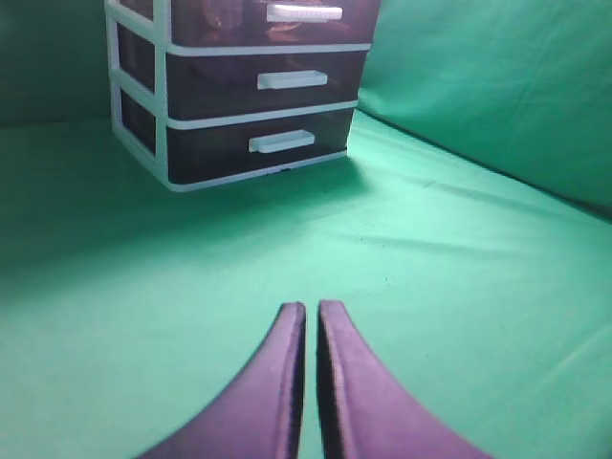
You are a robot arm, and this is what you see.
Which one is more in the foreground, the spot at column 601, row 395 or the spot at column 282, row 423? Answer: The spot at column 282, row 423
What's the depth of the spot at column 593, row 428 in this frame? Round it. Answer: 41 centimetres
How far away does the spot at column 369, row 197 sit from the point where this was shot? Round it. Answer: 71 centimetres
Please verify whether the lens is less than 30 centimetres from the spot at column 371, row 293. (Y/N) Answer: N
